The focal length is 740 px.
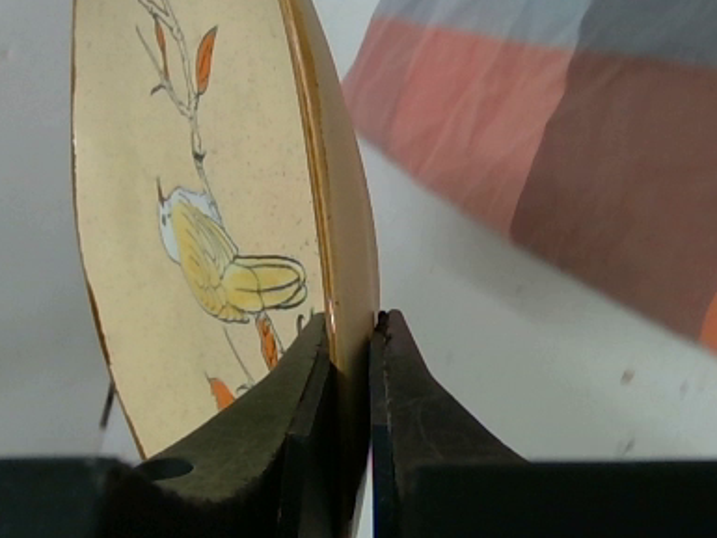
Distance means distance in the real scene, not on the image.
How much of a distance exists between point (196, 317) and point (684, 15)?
0.675ft

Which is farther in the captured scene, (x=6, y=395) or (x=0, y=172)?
(x=6, y=395)

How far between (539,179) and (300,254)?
18.7 centimetres

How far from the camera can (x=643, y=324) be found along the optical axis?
280 mm

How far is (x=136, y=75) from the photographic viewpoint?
22.8cm

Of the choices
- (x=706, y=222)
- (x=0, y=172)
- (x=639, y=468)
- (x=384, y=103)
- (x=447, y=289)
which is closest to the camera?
(x=639, y=468)

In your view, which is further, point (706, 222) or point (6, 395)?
point (6, 395)

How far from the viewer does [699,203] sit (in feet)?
0.825

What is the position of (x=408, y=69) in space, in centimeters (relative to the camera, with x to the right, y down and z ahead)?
(2.9, -11.4, 41.4)

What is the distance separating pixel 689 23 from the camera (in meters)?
0.262

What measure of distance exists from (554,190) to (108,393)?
0.625 metres

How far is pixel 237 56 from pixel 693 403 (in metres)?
0.198

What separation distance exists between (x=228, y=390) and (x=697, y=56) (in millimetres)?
200

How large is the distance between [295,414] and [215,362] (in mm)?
131

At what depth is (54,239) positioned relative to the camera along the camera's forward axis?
2.345 feet

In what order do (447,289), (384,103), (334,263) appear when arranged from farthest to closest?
(384,103) → (447,289) → (334,263)

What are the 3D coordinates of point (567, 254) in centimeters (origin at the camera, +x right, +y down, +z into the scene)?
(8.8, -0.6, 30.6)

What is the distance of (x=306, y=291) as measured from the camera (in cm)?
16.2

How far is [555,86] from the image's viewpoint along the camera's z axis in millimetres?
317

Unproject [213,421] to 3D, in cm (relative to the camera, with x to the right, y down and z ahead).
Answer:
(-1.8, 1.9, 9.3)

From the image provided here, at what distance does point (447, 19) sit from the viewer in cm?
38.8

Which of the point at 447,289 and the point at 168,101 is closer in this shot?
the point at 168,101

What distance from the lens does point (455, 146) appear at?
37.1 centimetres
